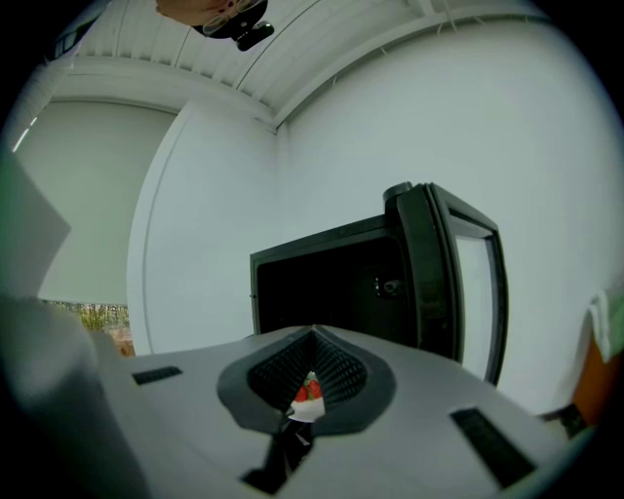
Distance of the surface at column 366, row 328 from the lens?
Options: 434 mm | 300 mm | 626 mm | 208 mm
434 mm
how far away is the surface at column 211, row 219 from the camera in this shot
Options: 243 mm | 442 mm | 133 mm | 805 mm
805 mm
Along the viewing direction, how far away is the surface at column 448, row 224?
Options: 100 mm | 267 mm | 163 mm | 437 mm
100 mm
